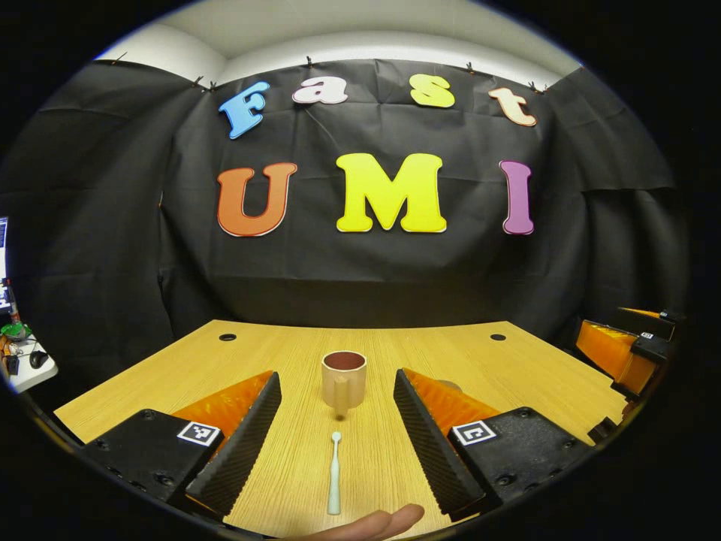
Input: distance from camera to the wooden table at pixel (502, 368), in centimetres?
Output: 43.5
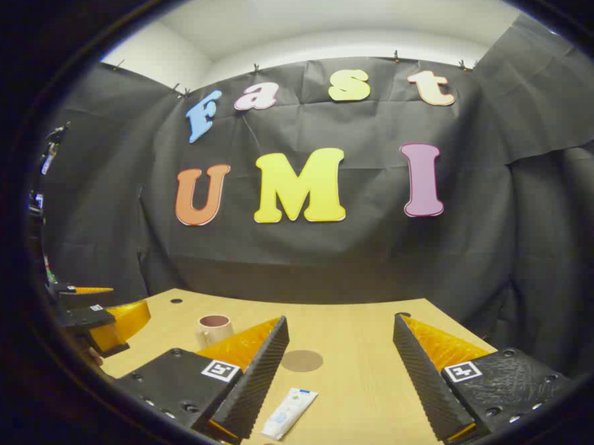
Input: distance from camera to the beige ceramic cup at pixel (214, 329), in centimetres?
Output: 38.3
